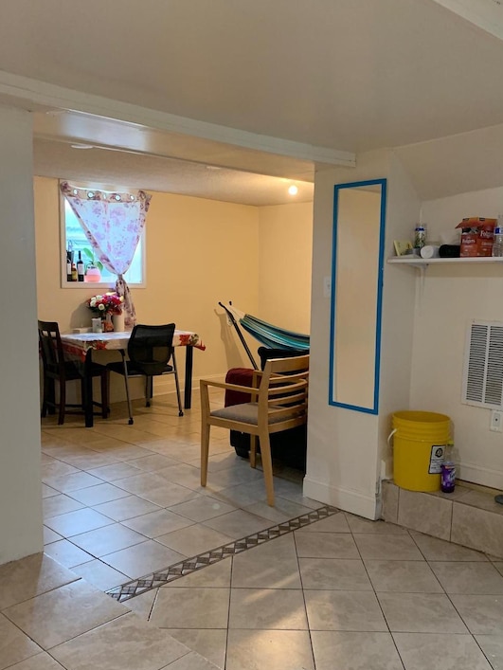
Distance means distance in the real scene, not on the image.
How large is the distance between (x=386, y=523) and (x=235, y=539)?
0.81 metres

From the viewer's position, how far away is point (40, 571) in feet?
7.70

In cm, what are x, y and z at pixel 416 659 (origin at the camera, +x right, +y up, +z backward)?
(55, -107, -200)

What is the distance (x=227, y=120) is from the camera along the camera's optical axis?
2590mm

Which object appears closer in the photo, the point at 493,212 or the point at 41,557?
the point at 41,557

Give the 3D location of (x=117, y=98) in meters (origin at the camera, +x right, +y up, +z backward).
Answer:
(-0.49, 0.87, -2.29)

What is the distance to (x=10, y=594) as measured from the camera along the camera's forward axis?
85.5 inches

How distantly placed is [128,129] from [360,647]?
2.12 metres

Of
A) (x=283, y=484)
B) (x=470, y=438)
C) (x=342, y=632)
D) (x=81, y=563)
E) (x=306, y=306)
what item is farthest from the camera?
(x=306, y=306)

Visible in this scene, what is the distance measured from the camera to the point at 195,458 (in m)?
4.17

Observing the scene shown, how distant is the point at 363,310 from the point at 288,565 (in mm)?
1337

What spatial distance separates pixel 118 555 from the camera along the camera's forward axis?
8.80 ft

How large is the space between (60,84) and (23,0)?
2.12 feet

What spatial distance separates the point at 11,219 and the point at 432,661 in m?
2.16

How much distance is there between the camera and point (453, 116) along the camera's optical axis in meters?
2.45

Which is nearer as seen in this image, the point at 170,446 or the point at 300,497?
the point at 300,497

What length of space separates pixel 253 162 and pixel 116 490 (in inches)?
78.2

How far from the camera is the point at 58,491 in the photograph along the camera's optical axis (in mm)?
3493

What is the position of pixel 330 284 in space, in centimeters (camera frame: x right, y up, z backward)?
(43, 27, -335)

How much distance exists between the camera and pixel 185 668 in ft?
5.76

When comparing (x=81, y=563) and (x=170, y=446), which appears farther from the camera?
(x=170, y=446)

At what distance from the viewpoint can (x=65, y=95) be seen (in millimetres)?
2204

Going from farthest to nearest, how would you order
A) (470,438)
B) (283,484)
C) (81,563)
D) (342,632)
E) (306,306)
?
(306,306) > (283,484) > (470,438) > (81,563) > (342,632)
